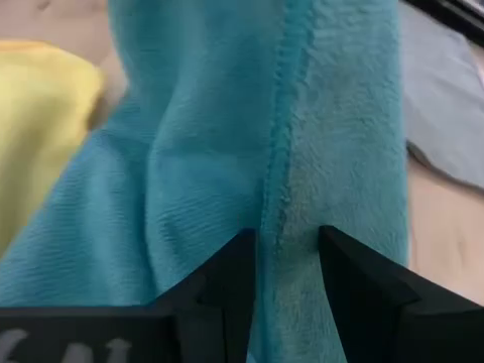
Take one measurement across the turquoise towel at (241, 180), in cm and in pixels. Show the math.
Physical span: about 12.7 cm
Opposite edges: (59, 180), (404, 180)
Apparent span = 404 - 59 = 345 px
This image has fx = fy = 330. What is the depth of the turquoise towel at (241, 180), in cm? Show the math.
Depth = focal length * physical span / apparent span = 330 * 12.7 / 345 = 12.1 cm
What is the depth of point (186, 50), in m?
0.120
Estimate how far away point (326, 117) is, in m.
0.094
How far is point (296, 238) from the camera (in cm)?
10.2
